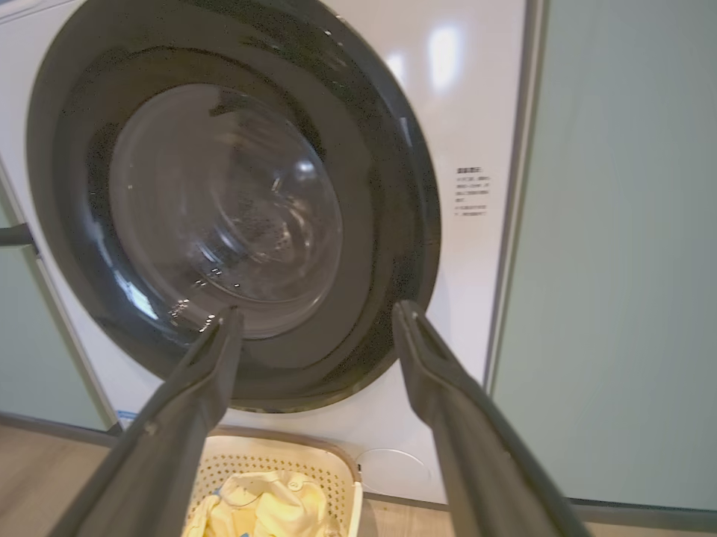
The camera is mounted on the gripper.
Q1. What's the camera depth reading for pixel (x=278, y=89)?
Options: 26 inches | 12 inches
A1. 12 inches

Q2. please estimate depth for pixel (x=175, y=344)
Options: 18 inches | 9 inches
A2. 18 inches

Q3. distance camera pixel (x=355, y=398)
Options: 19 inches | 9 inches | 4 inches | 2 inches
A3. 19 inches

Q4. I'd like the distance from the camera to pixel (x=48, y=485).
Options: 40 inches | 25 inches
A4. 25 inches

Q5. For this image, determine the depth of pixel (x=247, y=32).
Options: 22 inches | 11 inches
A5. 11 inches

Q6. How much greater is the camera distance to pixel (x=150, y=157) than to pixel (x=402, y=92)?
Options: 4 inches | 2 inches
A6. 4 inches

